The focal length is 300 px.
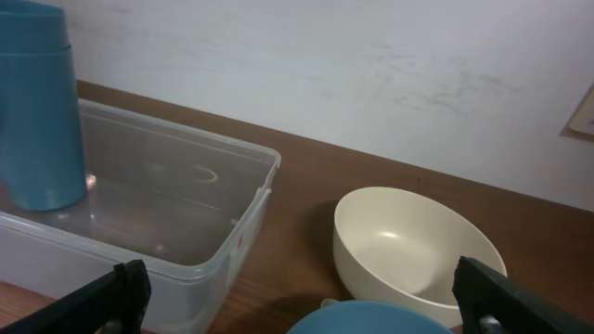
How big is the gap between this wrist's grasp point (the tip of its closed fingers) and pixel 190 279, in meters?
0.11

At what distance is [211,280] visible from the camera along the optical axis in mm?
190

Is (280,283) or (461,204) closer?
(280,283)

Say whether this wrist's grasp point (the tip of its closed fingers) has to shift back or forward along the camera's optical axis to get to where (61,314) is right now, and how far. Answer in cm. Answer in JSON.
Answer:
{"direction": "back", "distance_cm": 3.3}

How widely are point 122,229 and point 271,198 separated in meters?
0.19

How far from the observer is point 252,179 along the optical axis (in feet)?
1.13

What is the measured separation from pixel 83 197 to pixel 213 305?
23.4cm

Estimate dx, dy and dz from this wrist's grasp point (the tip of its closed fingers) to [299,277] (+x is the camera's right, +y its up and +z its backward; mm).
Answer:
(5, -83, -221)

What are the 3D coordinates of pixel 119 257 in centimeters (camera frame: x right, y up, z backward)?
(-10.6, -5.6, -18.2)

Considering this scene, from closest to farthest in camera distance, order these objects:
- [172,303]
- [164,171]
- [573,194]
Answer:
[172,303]
[164,171]
[573,194]

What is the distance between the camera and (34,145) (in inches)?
11.26

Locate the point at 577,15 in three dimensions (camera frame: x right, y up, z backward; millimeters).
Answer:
(425, 226, -449)

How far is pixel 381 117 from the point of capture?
584 millimetres

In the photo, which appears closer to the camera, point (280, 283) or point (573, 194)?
point (280, 283)

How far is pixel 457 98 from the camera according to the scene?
21.16 inches

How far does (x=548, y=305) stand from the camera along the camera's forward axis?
6.5cm

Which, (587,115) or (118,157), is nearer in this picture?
(118,157)

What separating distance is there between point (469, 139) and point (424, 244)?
29.6cm

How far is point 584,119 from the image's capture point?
50.2 centimetres

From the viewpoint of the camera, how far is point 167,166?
36.5 cm

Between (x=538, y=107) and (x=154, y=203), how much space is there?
62.8 cm

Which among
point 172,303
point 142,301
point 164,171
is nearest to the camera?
point 142,301

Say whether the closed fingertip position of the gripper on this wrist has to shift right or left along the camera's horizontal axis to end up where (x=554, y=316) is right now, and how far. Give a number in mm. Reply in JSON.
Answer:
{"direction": "right", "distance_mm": 54}

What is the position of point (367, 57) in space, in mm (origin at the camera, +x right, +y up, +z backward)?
(132, 195, -543)

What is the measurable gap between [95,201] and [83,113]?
0.11 m

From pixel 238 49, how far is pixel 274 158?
358 mm

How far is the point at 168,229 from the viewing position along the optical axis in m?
0.34
